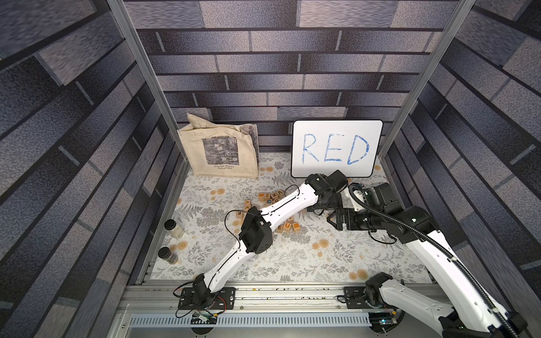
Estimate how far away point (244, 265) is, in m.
0.83
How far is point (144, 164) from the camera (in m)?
0.88
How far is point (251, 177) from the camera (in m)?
1.11
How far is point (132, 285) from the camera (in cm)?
81.7
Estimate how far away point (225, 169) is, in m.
1.10
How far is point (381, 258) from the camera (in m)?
0.85
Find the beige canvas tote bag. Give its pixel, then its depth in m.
(210, 148), 1.008 m
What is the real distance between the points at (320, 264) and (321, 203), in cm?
28.2
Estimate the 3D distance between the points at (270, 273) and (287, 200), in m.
0.38
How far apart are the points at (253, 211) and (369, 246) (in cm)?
59.5
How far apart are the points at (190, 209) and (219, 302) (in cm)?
43.9
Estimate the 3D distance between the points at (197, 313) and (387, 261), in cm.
75.6
